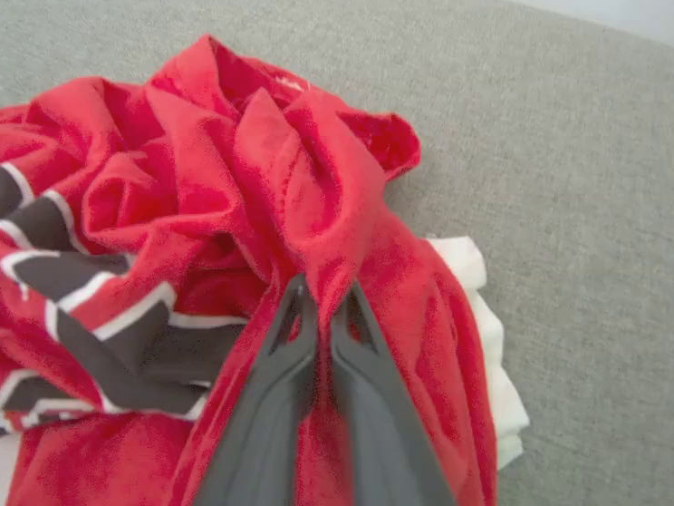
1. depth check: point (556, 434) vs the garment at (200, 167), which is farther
I'd go with point (556, 434).
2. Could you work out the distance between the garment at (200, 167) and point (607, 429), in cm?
15 cm
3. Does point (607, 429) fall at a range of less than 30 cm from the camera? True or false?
true
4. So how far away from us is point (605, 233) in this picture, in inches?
Somewhere near 7 in.
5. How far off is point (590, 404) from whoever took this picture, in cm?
15 cm from the camera.
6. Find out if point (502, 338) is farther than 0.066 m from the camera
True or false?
true
